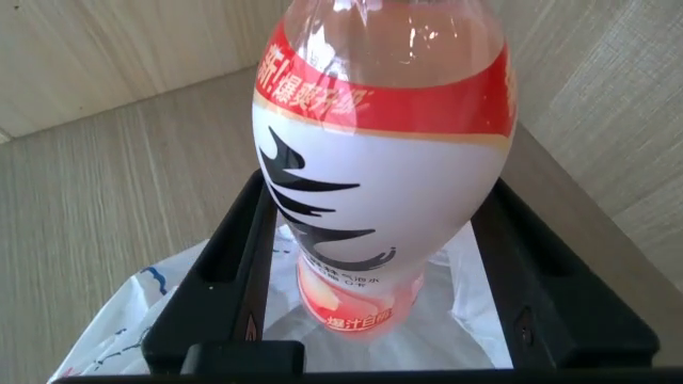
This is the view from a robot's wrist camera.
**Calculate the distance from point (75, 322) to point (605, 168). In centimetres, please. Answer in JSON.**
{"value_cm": 45.5}

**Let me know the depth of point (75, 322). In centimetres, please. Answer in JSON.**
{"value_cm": 26.9}

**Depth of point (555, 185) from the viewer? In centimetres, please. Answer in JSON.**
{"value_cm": 35.5}

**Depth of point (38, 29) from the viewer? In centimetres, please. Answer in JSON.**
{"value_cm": 29.9}

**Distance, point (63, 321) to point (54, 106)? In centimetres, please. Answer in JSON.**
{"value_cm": 21.4}

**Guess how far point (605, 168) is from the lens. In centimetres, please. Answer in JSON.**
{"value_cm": 30.9}

